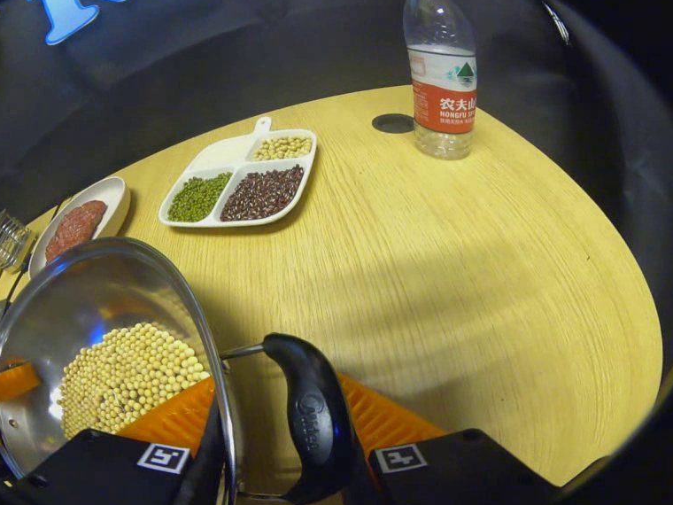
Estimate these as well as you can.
From the viewpoint of this photo, point [265, 297] is 7.4 inches away.
The distance from point [190, 72] to point [238, 74] is 3.0 inches.
Comparing how far point [447, 102] and point [330, 400] are from the camera, the farther is point [447, 102].
The segment joining point [466, 409] and point [265, 297] has a length of 6.1 inches.
Point [46, 244] lies at a distance from point [447, 102] of about 22.0 inches.
In this image, the depth of point [46, 244] is roughly 10.3 inches.
Between point [466, 409] and point [190, 72], the one more in the foreground is point [466, 409].
In camera coordinates, point [238, 74] has a depth of 13.4 inches.
